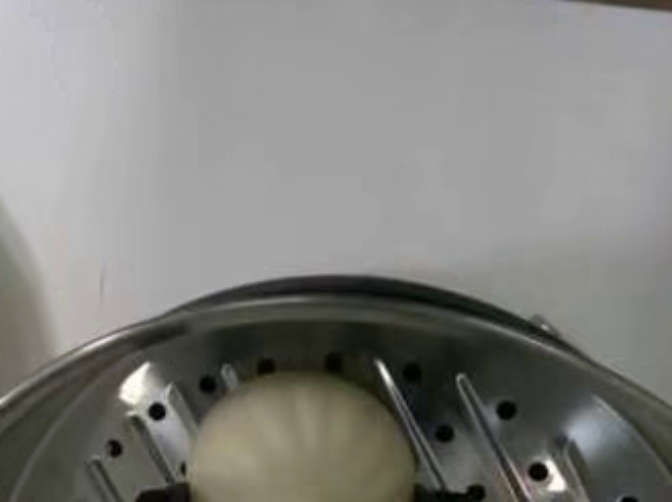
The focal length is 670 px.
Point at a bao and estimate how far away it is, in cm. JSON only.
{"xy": [299, 466], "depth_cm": 23.3}
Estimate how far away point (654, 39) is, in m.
0.346
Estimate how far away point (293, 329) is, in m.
0.238
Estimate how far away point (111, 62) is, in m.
0.382
